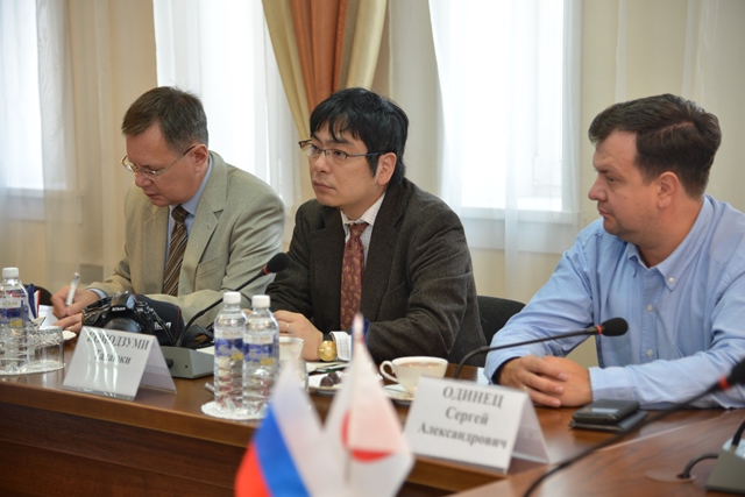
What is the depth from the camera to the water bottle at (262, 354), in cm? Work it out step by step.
Opposite edges: (261, 295), (261, 414)
Physical size parallel to the image plane ~ 21.1 cm
Size in the image = 414 - 295 = 119 px
Focal length ~ 1610 px
Depth = focal length * physical size / size in the image = 1610 * 21.1 / 119 = 285.5 cm
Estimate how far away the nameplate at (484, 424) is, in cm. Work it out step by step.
Opposite edges: (404, 428), (548, 457)
Physical size parallel to the image plane ~ 22.4 cm
Size in the image = sqrt((548 - 404)**2 + (457 - 428)**2) = 147 px
Depth = focal length * physical size / size in the image = 1610 * 22.4 / 147 = 245.3 cm
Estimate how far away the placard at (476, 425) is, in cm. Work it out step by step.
Opposite edges: (407, 417), (546, 446)
Physical size parallel to the image plane ~ 21.7 cm
Size in the image = sqrt((546 - 407)**2 + (446 - 417)**2) = 142 px
Depth = focal length * physical size / size in the image = 1610 * 21.7 / 142 = 246.0 cm
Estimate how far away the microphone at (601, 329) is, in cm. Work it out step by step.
Opposite edges: (457, 366), (626, 322)
Physical size parallel to the image plane ~ 30.8 cm
Size in the image = sqrt((626 - 457)**2 + (366 - 322)**2) = 175 px
Depth = focal length * physical size / size in the image = 1610 * 30.8 / 175 = 283.4 cm
